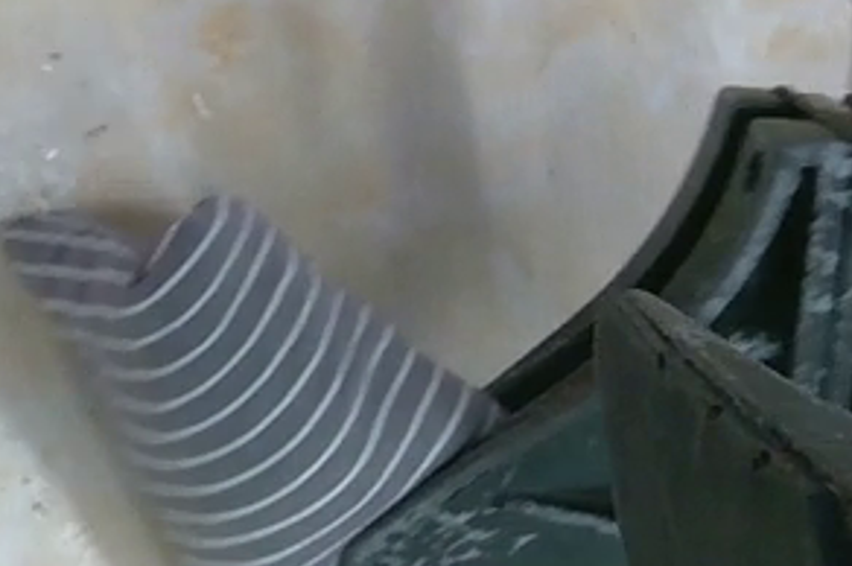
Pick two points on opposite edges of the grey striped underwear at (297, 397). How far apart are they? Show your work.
True span: about 6.0 cm
Edges: (131, 487), (401, 341)
Span in pixels = sqrt((401 - 131)^2 + (487 - 341)^2) = 307 px
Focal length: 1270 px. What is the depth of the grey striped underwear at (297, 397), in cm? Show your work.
Depth = focal length * true span / span in pixels = 1270 * 6.0 / 307 = 24.8 cm
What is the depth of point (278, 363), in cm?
23.2
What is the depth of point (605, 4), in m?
0.355
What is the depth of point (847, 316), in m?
0.211
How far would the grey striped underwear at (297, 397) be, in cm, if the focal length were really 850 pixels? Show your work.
Depth = focal length * true span / span in pixels = 850 * 6.0 / 307 = 16.6 cm
